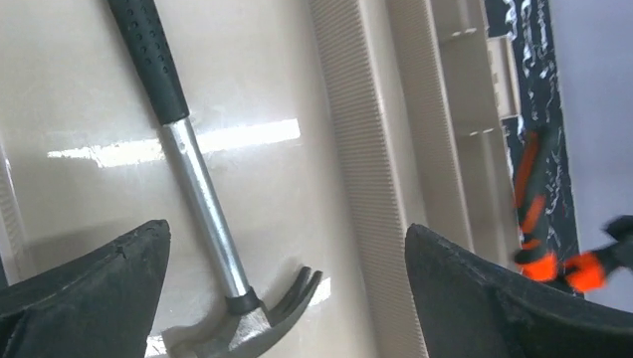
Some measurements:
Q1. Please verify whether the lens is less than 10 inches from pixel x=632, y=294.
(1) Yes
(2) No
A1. 2

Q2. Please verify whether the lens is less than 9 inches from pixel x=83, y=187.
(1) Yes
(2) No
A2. 1

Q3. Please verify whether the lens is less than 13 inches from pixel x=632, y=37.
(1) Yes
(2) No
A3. 2

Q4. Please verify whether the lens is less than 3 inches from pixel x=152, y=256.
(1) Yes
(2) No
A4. 2

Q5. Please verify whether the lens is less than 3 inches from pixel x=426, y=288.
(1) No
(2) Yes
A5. 1

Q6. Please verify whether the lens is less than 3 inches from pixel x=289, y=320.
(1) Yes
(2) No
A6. 2

